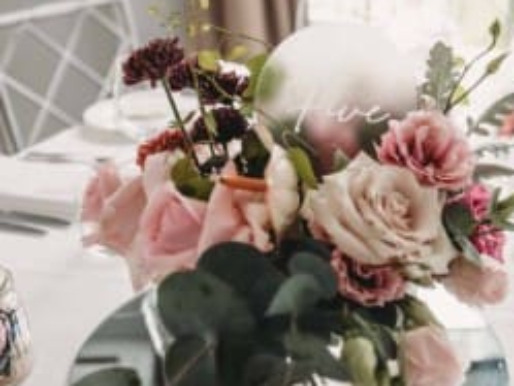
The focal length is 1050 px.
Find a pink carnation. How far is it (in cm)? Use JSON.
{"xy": [428, 149], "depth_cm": 63.3}
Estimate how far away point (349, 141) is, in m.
0.669
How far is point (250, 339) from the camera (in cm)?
60.0
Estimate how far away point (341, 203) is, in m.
0.611
